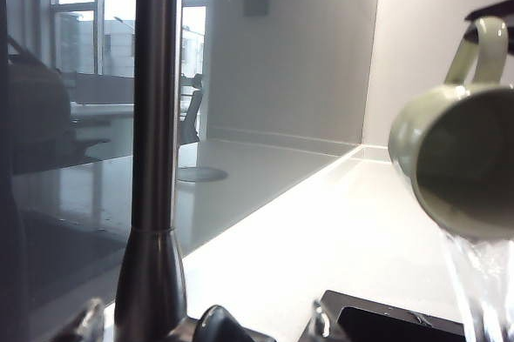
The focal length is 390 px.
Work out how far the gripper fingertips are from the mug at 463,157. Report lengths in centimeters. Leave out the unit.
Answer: 25.6
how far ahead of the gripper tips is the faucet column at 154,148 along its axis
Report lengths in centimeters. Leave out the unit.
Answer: 10.9
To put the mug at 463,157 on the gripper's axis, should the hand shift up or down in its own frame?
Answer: down
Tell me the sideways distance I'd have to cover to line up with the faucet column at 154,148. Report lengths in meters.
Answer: left 0.036
